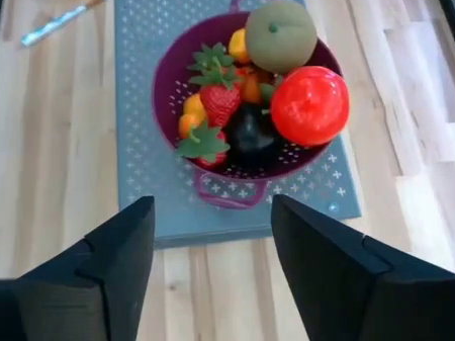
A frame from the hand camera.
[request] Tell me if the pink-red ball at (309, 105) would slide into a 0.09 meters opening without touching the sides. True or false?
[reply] true
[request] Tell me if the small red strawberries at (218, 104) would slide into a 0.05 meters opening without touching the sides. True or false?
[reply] true
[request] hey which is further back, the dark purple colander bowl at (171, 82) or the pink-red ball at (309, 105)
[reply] That's the dark purple colander bowl.
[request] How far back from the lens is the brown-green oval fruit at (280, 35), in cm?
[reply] About 22.4 centimeters from the camera.
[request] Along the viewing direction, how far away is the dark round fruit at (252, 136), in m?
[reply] That's 0.252 meters.
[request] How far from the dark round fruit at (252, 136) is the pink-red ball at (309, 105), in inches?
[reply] ~2.0 inches
